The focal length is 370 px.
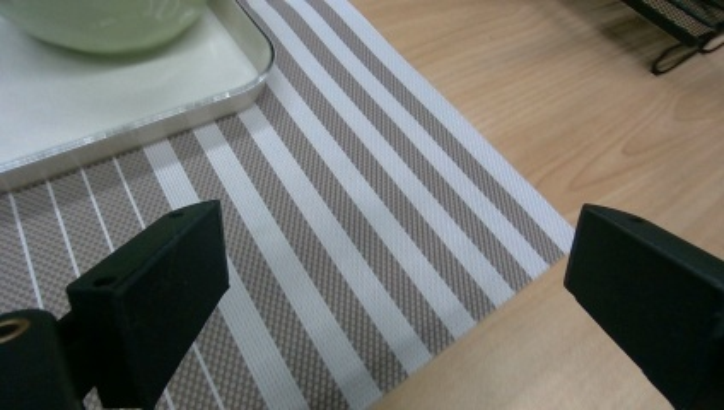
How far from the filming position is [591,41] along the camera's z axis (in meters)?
0.264

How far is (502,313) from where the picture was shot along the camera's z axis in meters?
0.148

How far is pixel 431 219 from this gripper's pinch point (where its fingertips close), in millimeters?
57

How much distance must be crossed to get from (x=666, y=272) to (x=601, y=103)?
200mm

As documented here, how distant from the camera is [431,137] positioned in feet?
0.632

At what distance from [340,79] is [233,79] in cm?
5.7

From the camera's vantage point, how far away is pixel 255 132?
0.589 feet

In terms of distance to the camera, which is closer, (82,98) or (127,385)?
(127,385)

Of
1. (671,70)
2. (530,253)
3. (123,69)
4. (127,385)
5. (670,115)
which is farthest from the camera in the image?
(671,70)

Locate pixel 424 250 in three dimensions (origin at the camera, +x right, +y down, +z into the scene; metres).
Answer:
(0.026, 0.019, 0.158)

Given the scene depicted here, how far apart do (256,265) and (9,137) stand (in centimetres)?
12.3

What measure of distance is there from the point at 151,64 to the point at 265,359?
0.160 meters

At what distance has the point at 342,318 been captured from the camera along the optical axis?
139mm

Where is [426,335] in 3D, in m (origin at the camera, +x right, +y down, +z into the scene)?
(0.024, 0.049, 0.139)

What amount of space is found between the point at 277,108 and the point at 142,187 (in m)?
0.073

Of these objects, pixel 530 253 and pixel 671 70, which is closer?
pixel 530 253

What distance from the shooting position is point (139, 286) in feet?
0.199

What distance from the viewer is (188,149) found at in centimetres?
16.9

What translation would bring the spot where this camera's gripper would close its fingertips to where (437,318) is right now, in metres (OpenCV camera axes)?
(0.020, 0.036, 0.030)

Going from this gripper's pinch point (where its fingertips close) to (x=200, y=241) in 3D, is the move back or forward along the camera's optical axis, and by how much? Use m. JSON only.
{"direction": "back", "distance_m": 0.034}

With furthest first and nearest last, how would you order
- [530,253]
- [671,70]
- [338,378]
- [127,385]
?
[671,70] → [530,253] → [338,378] → [127,385]

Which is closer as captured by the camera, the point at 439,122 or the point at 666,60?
the point at 439,122

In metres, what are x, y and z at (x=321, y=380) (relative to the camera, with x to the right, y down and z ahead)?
(-0.014, 0.060, 0.127)

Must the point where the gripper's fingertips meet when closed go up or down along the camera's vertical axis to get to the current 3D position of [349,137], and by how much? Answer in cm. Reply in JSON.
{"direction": "up", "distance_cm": 4.1}

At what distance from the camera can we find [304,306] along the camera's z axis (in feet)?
0.456

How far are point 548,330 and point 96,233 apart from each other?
182 mm

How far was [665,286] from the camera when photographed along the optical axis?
0.067 metres
